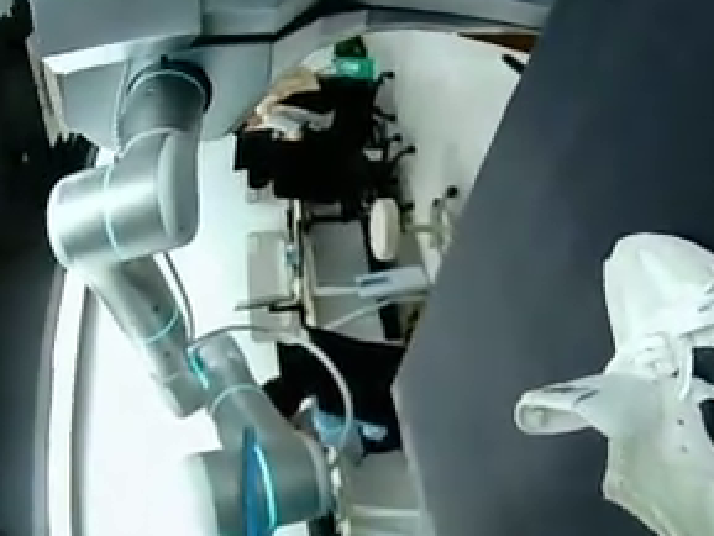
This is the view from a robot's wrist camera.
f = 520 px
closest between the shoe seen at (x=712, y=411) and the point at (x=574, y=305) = shoe seen at (x=712, y=411)
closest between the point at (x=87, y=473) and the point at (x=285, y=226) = point at (x=87, y=473)
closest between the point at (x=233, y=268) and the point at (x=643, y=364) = point at (x=643, y=364)
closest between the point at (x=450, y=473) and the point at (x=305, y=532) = point at (x=450, y=473)
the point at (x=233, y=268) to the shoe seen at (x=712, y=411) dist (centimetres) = 409
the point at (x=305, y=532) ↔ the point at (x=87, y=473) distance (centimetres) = 159
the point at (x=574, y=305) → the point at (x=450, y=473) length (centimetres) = 50
